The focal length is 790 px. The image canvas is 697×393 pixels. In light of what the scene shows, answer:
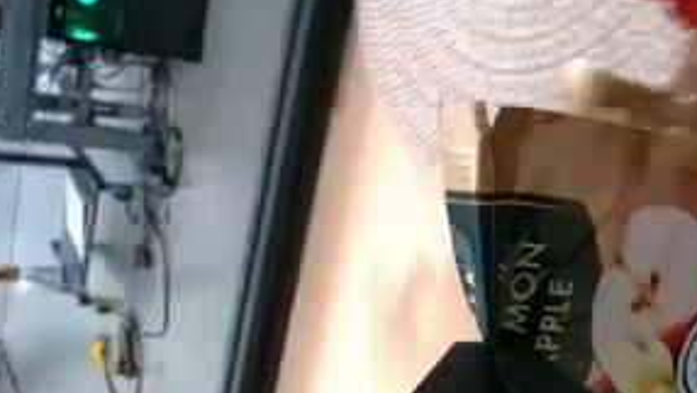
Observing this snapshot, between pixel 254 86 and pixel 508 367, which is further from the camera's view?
pixel 254 86

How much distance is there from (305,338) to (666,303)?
254 millimetres

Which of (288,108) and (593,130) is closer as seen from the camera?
(593,130)

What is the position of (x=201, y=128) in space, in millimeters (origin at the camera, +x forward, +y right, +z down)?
(2173, -388, -179)

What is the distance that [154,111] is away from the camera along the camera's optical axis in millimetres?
2347

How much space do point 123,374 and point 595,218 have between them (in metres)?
2.58

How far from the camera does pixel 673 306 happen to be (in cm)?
11.0

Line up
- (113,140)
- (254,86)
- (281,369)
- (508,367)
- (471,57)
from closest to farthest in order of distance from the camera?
1. (508,367)
2. (471,57)
3. (281,369)
4. (254,86)
5. (113,140)

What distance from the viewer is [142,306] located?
7.882 feet

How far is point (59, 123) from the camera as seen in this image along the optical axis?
227.9 cm

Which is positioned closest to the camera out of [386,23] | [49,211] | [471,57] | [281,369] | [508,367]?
[508,367]

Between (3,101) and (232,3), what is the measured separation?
646 millimetres

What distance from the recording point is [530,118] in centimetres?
10.4

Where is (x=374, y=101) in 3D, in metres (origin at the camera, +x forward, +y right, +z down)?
(0.300, 0.010, -0.035)

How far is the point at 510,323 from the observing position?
0.340ft

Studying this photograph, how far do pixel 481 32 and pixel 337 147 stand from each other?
3.93 inches

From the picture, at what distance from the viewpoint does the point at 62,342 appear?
2.85 m

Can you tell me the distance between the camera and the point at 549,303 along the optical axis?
10.5cm

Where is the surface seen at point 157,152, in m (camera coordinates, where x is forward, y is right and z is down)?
(2.321, -0.538, -0.122)

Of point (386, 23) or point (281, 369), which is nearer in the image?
point (386, 23)

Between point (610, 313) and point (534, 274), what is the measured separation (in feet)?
0.04

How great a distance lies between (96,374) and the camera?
104.86 inches

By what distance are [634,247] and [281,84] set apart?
0.813 feet
